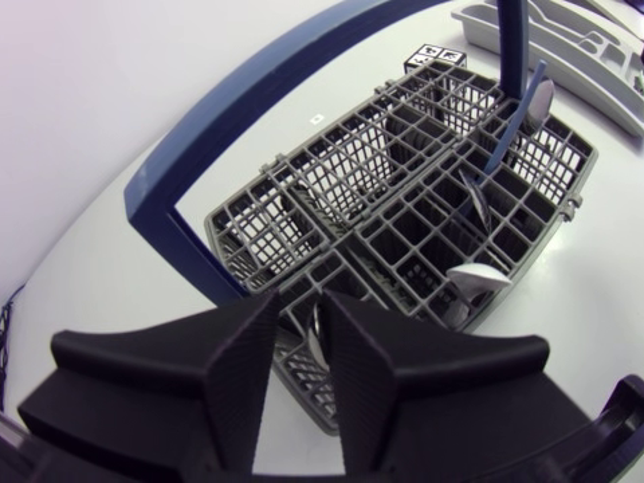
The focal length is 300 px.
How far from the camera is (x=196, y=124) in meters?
0.069

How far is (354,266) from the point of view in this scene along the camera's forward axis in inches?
5.94

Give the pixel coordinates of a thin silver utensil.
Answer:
[315,326]

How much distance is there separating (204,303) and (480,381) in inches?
11.76

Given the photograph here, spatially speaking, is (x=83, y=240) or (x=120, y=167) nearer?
(x=83, y=240)

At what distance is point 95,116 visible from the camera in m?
0.399

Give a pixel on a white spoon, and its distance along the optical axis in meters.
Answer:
(472, 281), 0.115 meters

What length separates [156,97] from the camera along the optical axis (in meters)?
0.457

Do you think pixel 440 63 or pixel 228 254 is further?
pixel 440 63

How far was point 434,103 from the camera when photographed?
17.6 cm

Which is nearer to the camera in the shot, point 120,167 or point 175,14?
point 175,14

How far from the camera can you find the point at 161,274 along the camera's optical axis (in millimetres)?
332

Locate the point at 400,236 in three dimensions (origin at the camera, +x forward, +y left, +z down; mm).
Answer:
(140, -37, -2)

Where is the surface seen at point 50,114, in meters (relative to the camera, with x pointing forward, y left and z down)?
(0.332, 0.467, -0.211)

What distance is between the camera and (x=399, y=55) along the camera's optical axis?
0.413 metres

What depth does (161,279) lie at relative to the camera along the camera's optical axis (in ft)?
1.074

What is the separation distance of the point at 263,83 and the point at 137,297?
0.354 meters

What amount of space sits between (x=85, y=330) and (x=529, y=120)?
53.7 centimetres

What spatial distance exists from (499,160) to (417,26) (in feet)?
1.609
